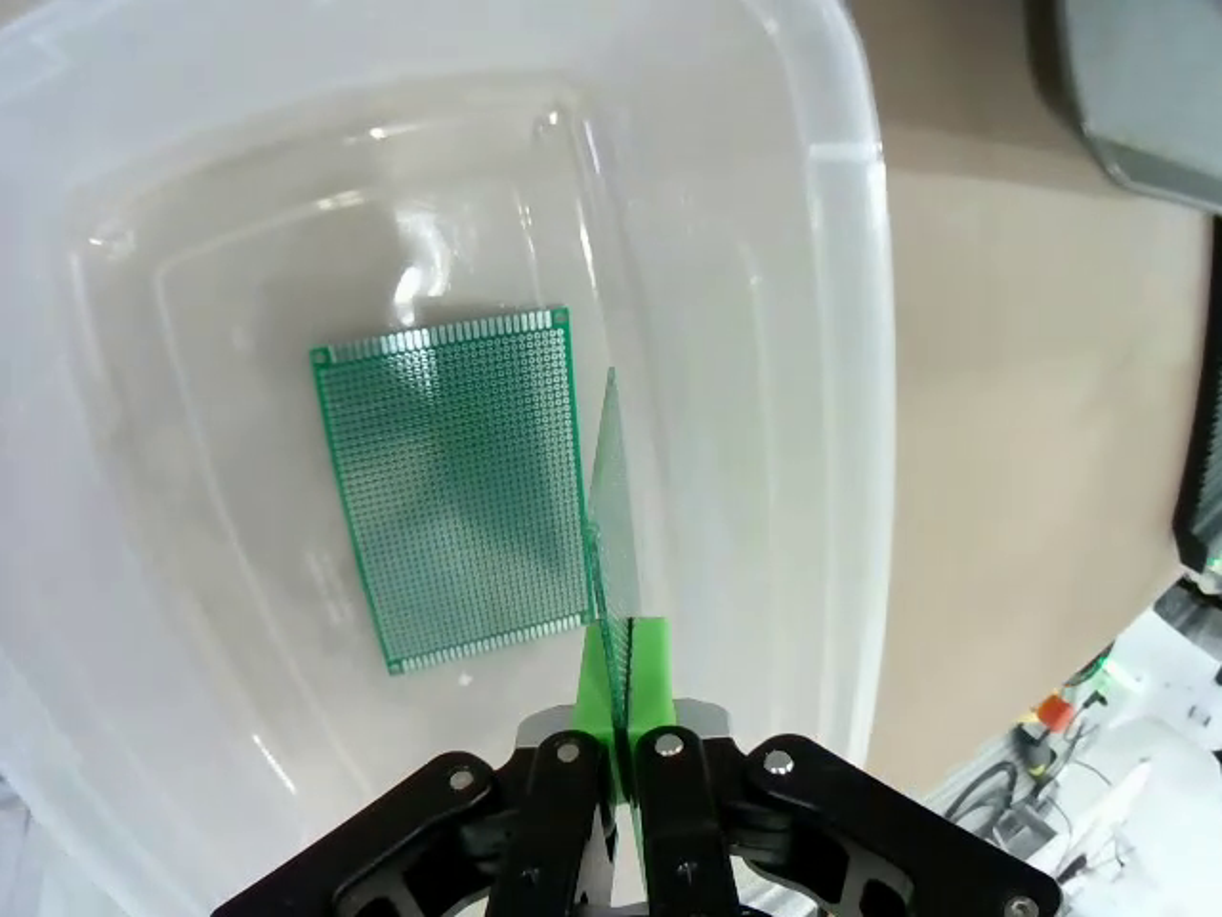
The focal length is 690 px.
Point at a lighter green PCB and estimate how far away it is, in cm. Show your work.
Pixel: (451, 419)
Opposite edges: (346, 513), (579, 468)
Size in pixels = sqrt((579 - 346)**2 + (513 - 468)**2) = 237 px
Physical size ~ 8.1 cm
Distance from the camera = focal length * physical size / size in pixels = 690 * 8.1 / 237 = 23.6 cm
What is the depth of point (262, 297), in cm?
18.2
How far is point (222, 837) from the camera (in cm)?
24.0
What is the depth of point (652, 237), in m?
0.223
